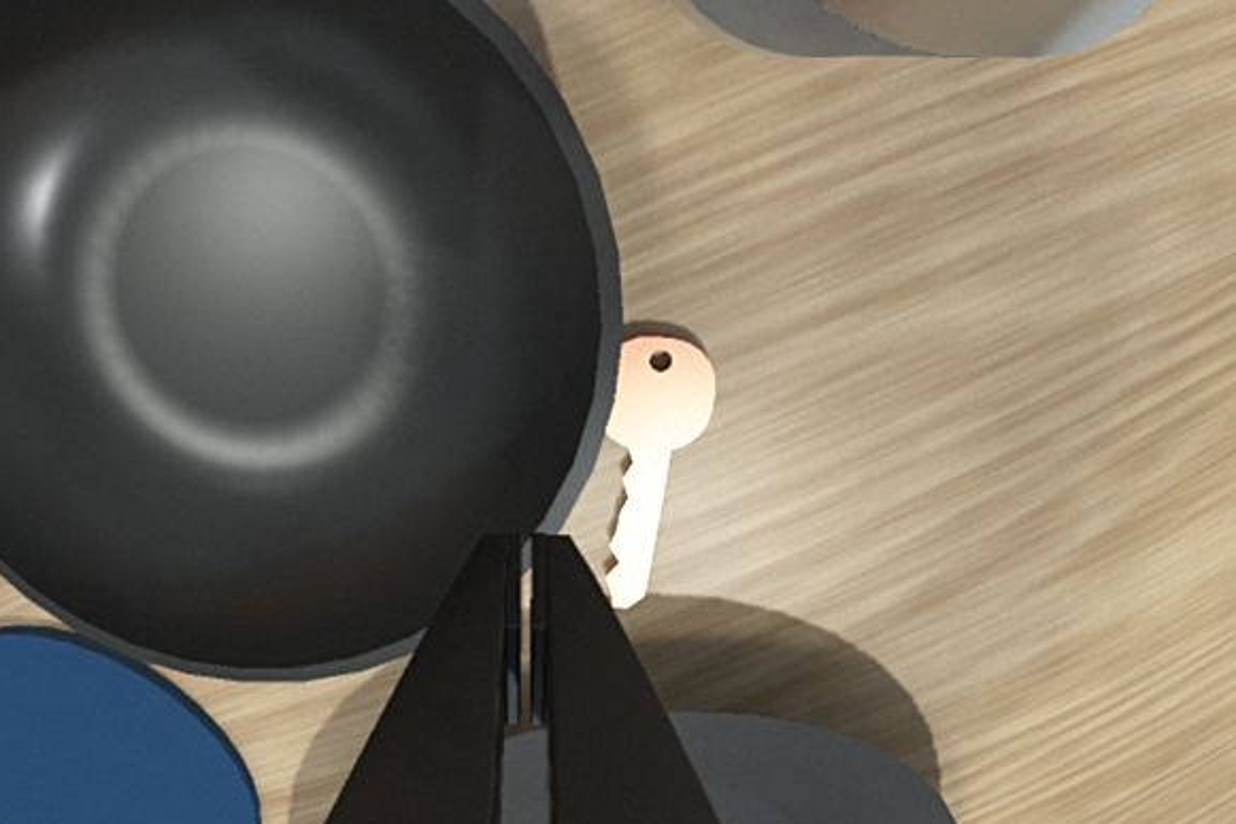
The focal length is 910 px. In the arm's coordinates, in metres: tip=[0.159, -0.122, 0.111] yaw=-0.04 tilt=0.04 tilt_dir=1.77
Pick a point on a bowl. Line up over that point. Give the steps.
Bowl: at (239, 288)
Where the gripper would land: (530, 445)
Gap right in the image ≈ -0.049 m
Gap up in the image ≈ 0.022 m
Image right, in the arm's axes = (cos(yaw), sin(yaw)) = (cos(-0.04), sin(-0.04)) = (0.999, -0.040)
Image up, in the arm's axes = (-sin(yaw), cos(yaw)) = (0.040, 0.999)
Move = gap right × image right + gap up × image up = -0.049 × (0.999, -0.040) + 0.022 × (0.040, 0.999) = (-0.048, 0.024) m
Target = tip + move = (0.159, -0.122) + (-0.048, 0.024) = (0.111, -0.098) m
Length of the move = √((-0.048)² + 0.024²) = 0.054 m
Lined up before the move (within 0.02 m)? 0.054 ≥ 0.02, so no
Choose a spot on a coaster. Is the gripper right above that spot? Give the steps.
Coaster: at (94, 765)
Where the gripper would land: (530, 445)
Gap right in the image ≈ -0.103 m
Gap up in the image ≈ -0.091 m
Image right, in the arm's axes = (cos(yaw), sin(yaw)) = (cos(-0.04), sin(-0.04)) = (0.999, -0.040)
Image up, in the arm's axes = (-sin(yaw), cos(yaw)) = (0.040, 0.999)
Move = gap right × image right + gap up × image up = -0.103 × (0.999, -0.040) + (-0.091) × (0.040, 0.999) = (-0.107, -0.087) m
Target = tip + move = (0.159, -0.122) + (-0.107, -0.087) = (0.052, -0.209) m
Length of the move = √((-0.107)² + (-0.087)²) = 0.138 m
Lined up (within 0.02 m)? 0.138 ≥ 0.02, so no
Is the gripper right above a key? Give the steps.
Key: at (649, 433)
Where the gripper would land: (530, 445)
Gap right in the image ≈ 0.020 m
Gap up in the image ≈ -0.004 m
Image right, in the arm's axes = (cos(yaw), sin(yaw)) = (cos(-0.04), sin(-0.04)) = (0.999, -0.040)
Image up, in the arm's axes = (-sin(yaw), cos(yaw)) = (0.040, 0.999)
Move = gap right × image right + gap up × image up = 0.020 × (0.999, -0.040) + (-0.004) × (0.040, 0.999) = (0.020, -0.005) m
Target = tip + move = (0.159, -0.122) + (0.020, -0.005) = (0.179, -0.127) m
Length of the move = √(0.020² + (-0.005)²) = 0.021 m
Lined up (within 0.02 m)? 0.021 ≥ 0.02, so no
